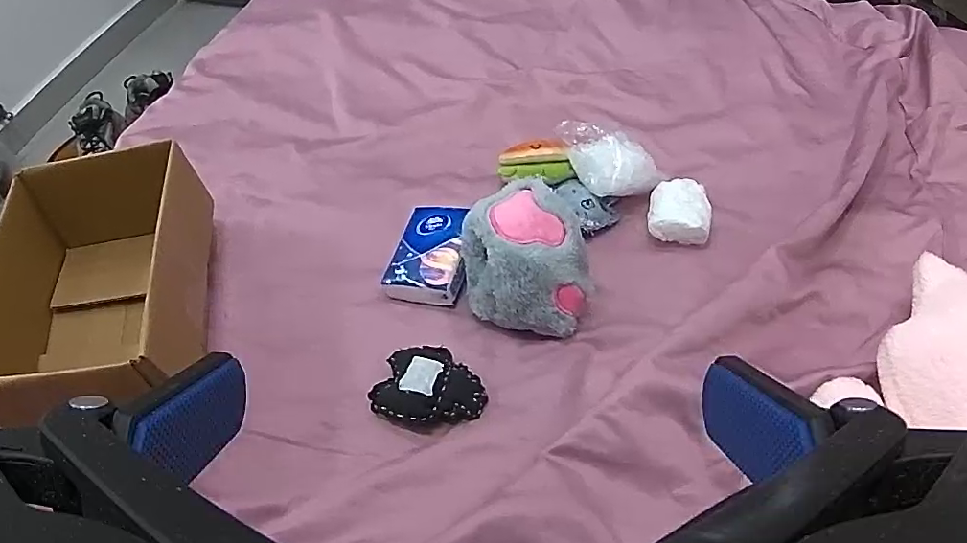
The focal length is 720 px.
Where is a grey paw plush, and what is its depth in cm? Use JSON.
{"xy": [522, 240], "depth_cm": 42.9}
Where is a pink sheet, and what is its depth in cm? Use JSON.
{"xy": [852, 141], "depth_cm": 54.8}
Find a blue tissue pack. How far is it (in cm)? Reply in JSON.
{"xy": [426, 271], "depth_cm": 48.6}
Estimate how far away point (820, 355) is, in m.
0.425
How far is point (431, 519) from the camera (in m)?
0.377
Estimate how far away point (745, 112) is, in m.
0.586
